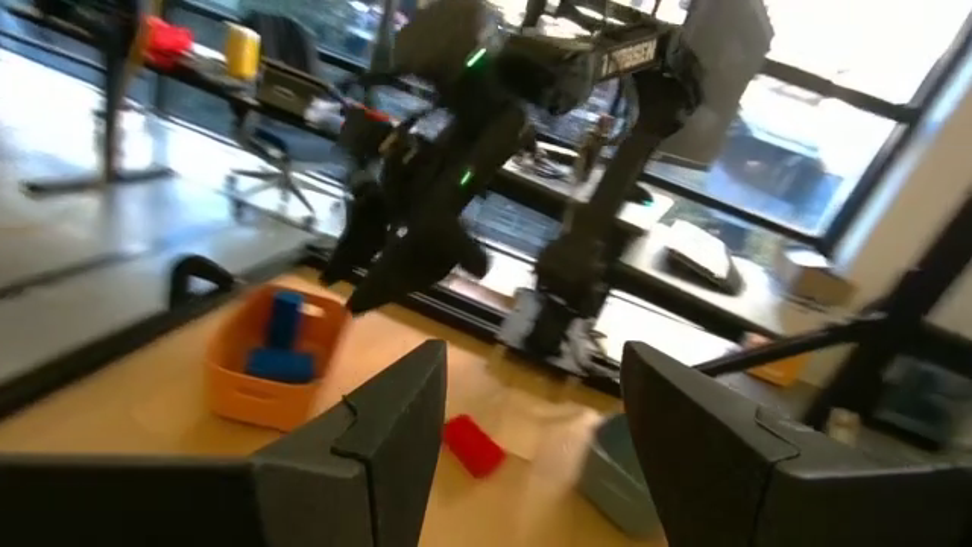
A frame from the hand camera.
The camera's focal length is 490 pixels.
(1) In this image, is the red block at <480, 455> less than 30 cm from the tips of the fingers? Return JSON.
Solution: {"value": false}
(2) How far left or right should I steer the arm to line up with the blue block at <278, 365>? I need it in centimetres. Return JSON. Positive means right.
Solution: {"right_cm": -21.7}
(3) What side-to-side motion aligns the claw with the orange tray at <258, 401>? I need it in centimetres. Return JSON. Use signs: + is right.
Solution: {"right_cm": -20.5}
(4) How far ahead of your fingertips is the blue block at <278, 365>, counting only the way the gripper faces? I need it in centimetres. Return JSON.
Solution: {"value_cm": 31.9}
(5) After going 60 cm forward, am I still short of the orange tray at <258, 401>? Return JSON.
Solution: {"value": false}
